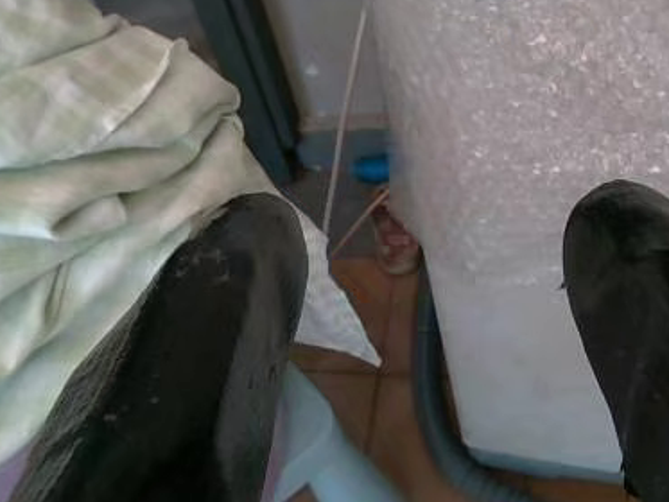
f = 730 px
Q1. How far away from the viewer does pixel 486,198 sit in centimeters? A rough figure will do.
A1. around 39 cm

Q2. How far away from the viewer does pixel 221,101 sit in centimeters? A rough figure will do.
A2. around 39 cm

Q3. How far away from the viewer does pixel 483,422 sit in centimeters? A rough figure will do.
A3. around 78 cm

Q4. How far away from the viewer does pixel 284,61 sit in centimeters? A rough figure will do.
A4. around 105 cm

Q5. How far away from the viewer does pixel 9,386 sit in centimeters? A rough figure will do.
A5. around 32 cm

Q6. How far away from the viewer does pixel 608,336 sit in centimeters? A rough figure will do.
A6. around 9 cm

Q7. Check whether the distance from the camera to pixel 533,79 is below 20 cm. Yes or no?
A7. no

